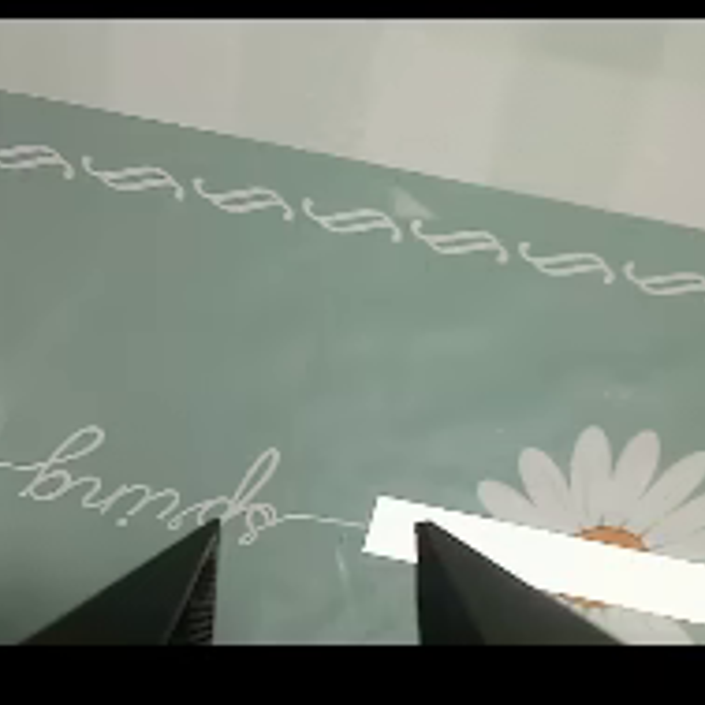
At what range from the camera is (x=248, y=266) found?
29.0 cm

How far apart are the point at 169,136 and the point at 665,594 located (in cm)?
24.8

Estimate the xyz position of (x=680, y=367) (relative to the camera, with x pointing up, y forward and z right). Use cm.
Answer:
(-0.5, 29.9, 11.2)

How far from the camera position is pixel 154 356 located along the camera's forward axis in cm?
30.2

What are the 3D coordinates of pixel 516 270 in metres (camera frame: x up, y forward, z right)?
(0.027, 0.288, 0.054)

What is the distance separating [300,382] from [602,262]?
0.361 ft

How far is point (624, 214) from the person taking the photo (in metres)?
0.28

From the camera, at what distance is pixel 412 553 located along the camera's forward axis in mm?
332

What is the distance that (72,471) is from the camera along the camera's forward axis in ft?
1.05

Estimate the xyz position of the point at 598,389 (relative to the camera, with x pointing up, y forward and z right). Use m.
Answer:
(-0.013, 0.302, 0.085)

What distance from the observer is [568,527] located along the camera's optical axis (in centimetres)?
32.2

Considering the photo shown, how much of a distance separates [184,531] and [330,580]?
0.06 m

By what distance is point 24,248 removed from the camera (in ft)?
0.94

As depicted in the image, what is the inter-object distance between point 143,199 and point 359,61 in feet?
0.27

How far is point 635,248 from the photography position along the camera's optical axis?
0.936 ft

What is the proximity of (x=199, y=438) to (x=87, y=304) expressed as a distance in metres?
0.06

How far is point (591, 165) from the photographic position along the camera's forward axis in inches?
10.85

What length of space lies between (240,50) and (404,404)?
0.427ft
